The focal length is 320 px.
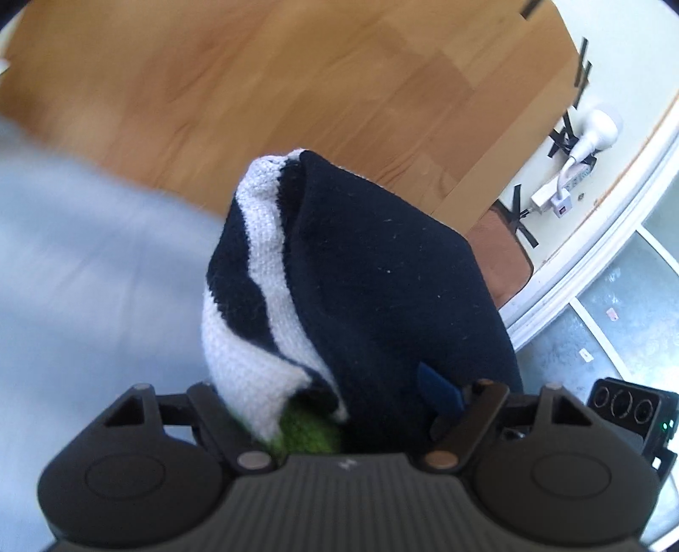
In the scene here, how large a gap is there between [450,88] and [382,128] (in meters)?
0.107

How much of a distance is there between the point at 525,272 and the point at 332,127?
551mm

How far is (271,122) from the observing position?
304 millimetres

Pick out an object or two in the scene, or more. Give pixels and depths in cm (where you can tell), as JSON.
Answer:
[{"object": "white plug adapter", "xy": [556, 200], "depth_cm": 44.9}, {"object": "pale blue striped cloth", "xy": [85, 263], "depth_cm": 17.1}, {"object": "green part underneath", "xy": [308, 430]}, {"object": "wooden floor", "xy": [297, 85], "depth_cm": 28.2}]

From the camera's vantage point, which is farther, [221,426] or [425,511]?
[221,426]

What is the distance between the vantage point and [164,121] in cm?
25.9

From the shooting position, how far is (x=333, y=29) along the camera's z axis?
9.61 inches

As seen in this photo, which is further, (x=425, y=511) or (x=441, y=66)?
(x=441, y=66)

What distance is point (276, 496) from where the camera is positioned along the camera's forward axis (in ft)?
0.158

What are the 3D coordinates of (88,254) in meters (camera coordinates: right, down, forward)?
(-0.195, -0.027, 0.178)

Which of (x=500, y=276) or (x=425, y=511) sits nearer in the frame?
(x=425, y=511)

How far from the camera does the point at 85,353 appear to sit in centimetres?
13.6

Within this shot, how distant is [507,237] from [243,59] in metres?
0.523

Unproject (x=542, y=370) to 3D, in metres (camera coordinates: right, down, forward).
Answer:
(0.467, 0.189, 0.637)

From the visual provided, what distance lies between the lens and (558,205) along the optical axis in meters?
0.448

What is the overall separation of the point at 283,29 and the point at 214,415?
334 mm

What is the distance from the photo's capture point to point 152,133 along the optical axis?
10.27 inches

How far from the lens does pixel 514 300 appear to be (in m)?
0.716
